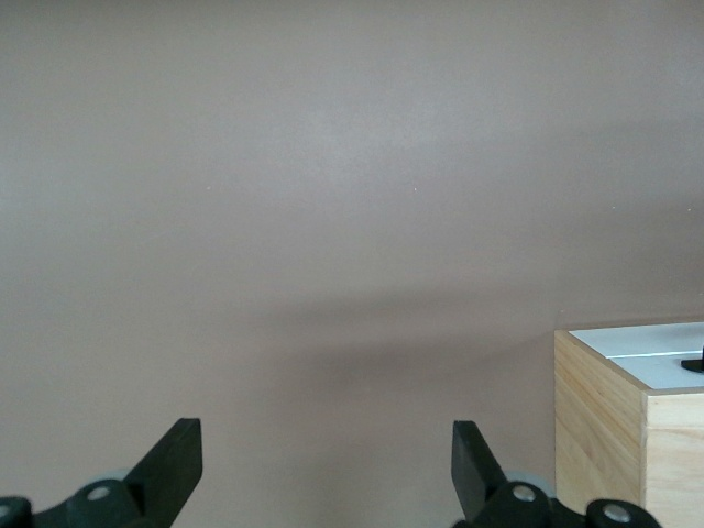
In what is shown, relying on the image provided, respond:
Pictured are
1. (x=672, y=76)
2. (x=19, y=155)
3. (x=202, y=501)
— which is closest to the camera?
(x=672, y=76)

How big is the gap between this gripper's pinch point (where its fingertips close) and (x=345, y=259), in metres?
0.41

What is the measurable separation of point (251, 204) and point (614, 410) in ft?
1.55

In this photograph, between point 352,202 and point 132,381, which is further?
point 132,381

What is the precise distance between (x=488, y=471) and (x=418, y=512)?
57.6 cm

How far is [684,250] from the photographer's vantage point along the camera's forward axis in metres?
0.55

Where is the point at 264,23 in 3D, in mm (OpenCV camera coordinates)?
(-112, -301, 520)

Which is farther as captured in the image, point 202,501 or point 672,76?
point 202,501

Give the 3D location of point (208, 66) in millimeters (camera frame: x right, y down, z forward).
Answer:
(-184, -254, 531)

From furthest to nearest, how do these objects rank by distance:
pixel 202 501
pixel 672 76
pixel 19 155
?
pixel 202 501 → pixel 19 155 → pixel 672 76

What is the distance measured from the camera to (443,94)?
20.63 inches

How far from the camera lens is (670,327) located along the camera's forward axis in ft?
1.76

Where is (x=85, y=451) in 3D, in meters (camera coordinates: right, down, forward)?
(-0.395, 0.267, 0.617)

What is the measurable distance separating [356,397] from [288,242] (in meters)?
0.23

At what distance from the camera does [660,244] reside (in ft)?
1.79

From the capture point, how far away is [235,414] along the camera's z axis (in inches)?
23.52

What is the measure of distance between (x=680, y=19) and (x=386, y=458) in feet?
2.17

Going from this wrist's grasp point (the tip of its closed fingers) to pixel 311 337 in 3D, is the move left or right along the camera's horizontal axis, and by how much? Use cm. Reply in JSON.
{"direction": "left", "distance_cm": 4.9}

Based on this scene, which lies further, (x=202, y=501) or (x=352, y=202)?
(x=202, y=501)

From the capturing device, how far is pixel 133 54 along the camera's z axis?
1.746 feet

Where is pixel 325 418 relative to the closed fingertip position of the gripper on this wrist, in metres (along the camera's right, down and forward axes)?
(-0.032, 0.146, 0.429)

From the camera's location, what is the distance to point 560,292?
55.9 centimetres

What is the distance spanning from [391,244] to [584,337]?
26.9 centimetres

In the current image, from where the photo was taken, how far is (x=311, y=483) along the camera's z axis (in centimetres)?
60.9

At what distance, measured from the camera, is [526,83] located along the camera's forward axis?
51.8 centimetres

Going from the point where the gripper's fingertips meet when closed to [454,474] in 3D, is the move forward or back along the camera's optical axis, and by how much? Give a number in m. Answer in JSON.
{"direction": "back", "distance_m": 0.020}

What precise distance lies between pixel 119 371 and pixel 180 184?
0.28 metres
